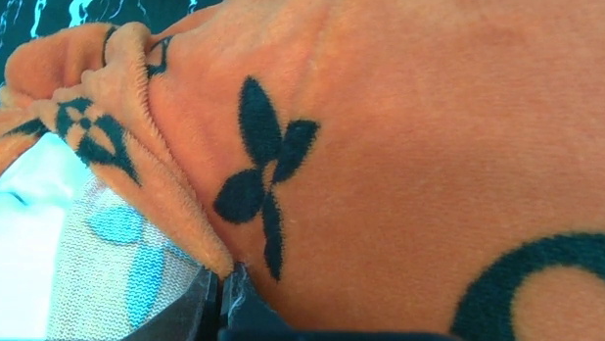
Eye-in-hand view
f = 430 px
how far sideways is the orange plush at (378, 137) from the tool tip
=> right 41 millimetres
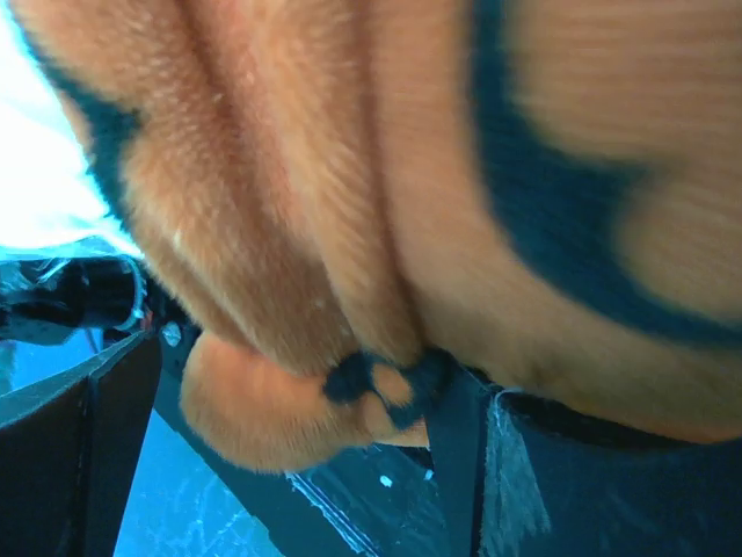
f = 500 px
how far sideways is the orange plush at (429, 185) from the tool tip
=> right 28 millimetres
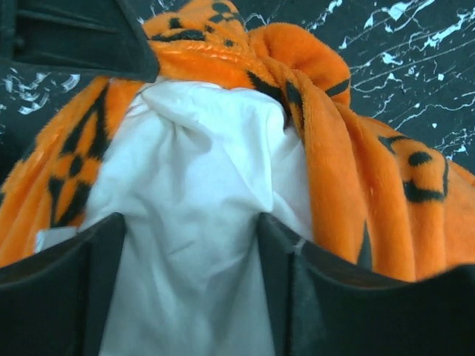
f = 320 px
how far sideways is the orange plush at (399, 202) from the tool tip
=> right 90 millimetres
